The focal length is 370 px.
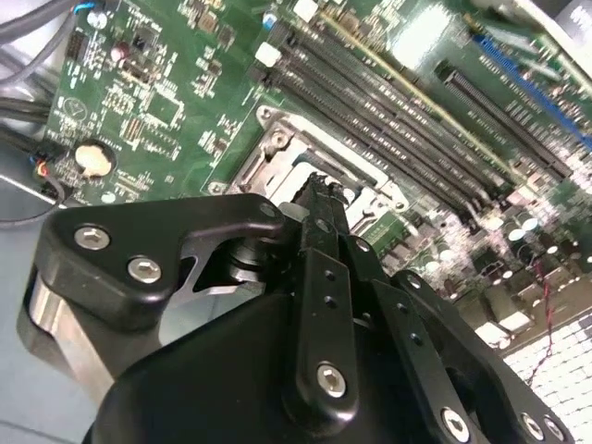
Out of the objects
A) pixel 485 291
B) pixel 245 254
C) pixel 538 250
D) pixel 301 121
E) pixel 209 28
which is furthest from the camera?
pixel 485 291

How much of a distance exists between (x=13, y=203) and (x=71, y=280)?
7.35 inches

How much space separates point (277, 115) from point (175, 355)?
0.149 metres

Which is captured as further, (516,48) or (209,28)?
(209,28)

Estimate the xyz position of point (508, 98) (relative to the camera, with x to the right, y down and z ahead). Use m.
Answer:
(0.104, -0.060, 0.177)

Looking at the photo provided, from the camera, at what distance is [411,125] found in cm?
18.6

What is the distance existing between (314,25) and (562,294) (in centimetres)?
21.5

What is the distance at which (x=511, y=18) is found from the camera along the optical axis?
4.55 inches

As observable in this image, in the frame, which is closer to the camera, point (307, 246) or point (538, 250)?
point (307, 246)

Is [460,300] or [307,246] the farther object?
[460,300]

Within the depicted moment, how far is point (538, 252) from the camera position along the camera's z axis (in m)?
0.223

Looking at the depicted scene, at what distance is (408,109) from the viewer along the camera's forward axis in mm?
181

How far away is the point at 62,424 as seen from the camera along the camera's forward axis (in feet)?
0.505

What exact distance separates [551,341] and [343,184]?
15.7cm

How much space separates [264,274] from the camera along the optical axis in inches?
4.40

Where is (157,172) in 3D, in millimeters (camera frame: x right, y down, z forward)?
(-80, -28, 215)

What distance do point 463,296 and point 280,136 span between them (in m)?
0.173

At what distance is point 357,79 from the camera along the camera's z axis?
17.4 cm

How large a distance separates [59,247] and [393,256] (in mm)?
200

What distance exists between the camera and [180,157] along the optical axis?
8.18 inches

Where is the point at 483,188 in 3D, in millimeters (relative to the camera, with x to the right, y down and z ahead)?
(104, -18, 202)

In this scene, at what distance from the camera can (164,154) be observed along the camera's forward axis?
20.7 centimetres

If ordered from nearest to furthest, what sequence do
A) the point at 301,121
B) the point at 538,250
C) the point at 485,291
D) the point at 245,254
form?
the point at 245,254
the point at 301,121
the point at 538,250
the point at 485,291
